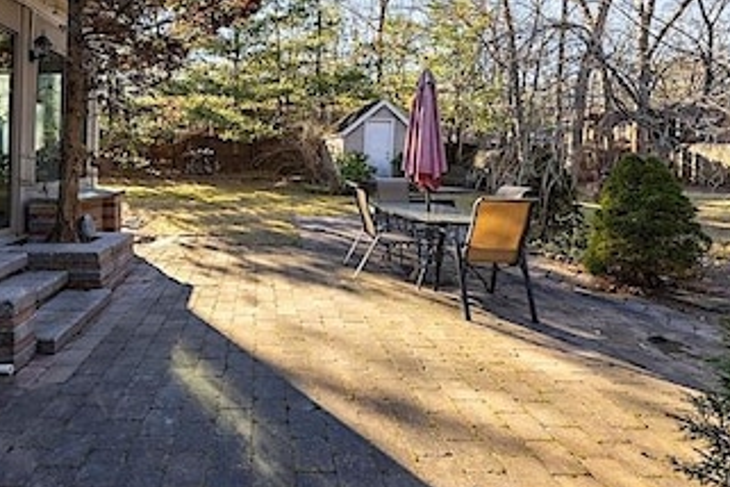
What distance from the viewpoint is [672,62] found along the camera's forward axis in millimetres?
7898

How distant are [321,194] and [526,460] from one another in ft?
44.6

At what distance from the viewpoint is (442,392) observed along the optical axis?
3658 millimetres

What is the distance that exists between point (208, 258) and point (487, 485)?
5.28 metres

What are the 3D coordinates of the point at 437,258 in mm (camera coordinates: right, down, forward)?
(617, 105, 6329)

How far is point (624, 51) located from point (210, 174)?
12579 millimetres

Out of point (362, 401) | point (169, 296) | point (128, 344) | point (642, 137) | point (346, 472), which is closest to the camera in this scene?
point (346, 472)

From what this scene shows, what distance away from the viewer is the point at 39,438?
9.01ft

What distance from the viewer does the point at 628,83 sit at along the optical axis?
7.78 m

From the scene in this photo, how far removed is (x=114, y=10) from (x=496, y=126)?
5.50 m

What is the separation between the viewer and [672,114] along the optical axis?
24.6ft

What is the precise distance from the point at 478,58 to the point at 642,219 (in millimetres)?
3684

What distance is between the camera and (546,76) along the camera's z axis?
822 centimetres

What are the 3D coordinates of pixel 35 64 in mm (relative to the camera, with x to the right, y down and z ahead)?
(-3245, -1746, 6090)

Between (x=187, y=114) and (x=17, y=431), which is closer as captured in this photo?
(x=17, y=431)

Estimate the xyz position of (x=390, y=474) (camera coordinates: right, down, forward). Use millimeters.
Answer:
(72, 849, 2716)

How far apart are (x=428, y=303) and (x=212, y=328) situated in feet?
6.11

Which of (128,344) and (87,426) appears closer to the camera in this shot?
(87,426)

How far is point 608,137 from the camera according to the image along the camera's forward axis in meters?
8.44

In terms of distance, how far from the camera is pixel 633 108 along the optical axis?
25.5ft

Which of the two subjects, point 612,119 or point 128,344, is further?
point 612,119

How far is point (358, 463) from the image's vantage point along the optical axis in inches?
110

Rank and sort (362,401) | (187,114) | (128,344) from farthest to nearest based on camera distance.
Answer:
1. (187,114)
2. (128,344)
3. (362,401)
